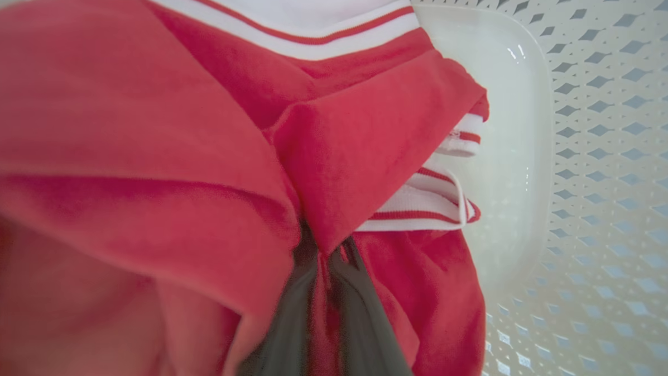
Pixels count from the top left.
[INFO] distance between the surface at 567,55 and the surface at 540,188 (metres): 0.075
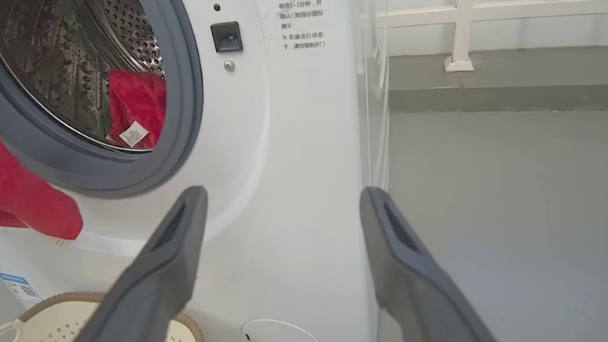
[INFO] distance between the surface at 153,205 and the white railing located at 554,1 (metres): 0.973
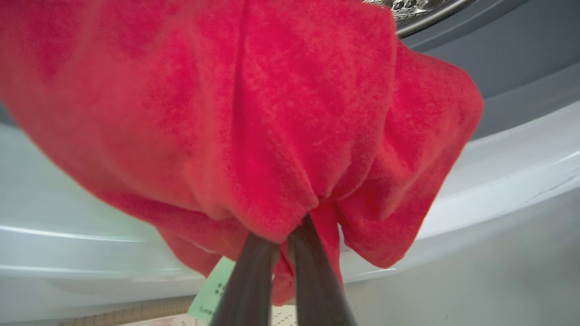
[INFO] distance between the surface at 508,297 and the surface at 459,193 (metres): 0.527
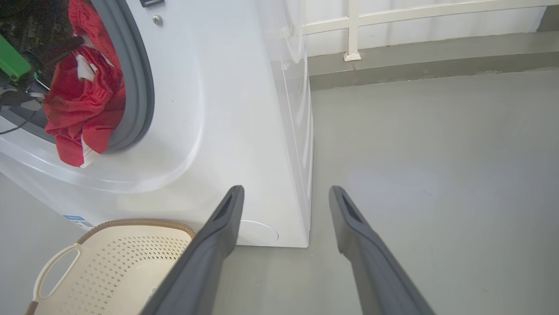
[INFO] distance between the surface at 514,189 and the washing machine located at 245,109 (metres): 0.591
